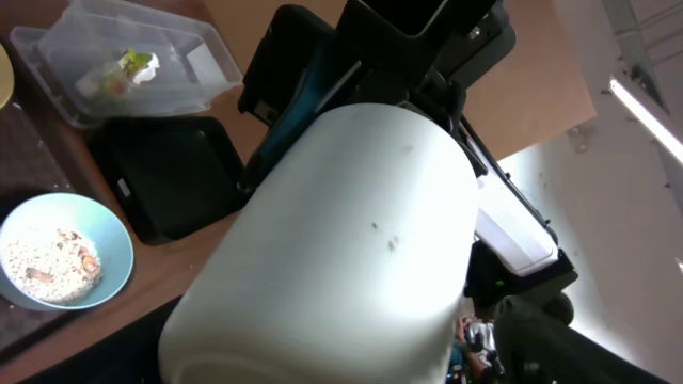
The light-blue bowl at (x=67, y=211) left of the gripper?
yep
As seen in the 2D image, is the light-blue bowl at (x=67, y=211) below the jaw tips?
Nope.
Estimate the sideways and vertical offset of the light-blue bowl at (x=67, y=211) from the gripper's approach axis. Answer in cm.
It's 29.6cm to the left and 10.8cm down in the gripper's frame.
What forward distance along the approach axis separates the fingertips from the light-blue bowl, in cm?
24.9cm along the approach axis.
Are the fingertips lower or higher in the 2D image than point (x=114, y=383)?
In the 2D image, the fingertips appear higher than point (x=114, y=383).
